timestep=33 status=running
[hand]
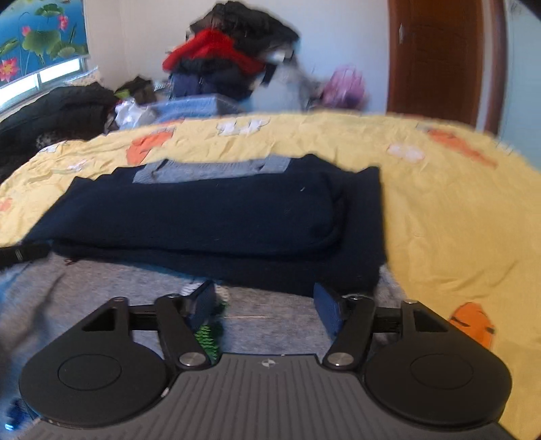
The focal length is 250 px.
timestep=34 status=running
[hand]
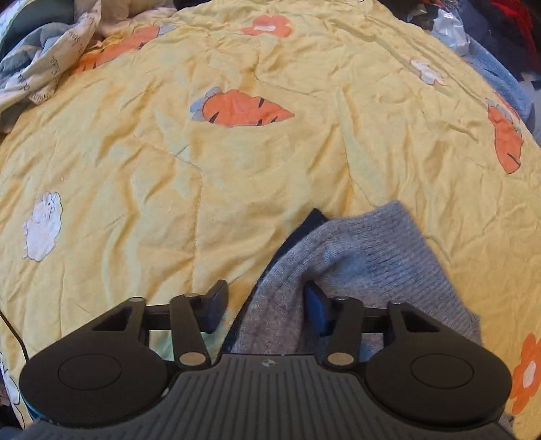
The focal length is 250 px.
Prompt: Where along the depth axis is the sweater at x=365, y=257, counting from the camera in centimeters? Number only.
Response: 13.7

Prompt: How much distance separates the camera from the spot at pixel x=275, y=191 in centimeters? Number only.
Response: 18.7

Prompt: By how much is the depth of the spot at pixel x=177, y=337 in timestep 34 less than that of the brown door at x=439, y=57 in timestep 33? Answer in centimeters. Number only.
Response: 128.7

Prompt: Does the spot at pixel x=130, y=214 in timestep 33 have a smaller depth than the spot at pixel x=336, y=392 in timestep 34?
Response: no

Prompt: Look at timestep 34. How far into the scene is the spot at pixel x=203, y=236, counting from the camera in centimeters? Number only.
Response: 17.7

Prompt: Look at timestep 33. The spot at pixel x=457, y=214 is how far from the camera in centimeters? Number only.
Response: 20.3

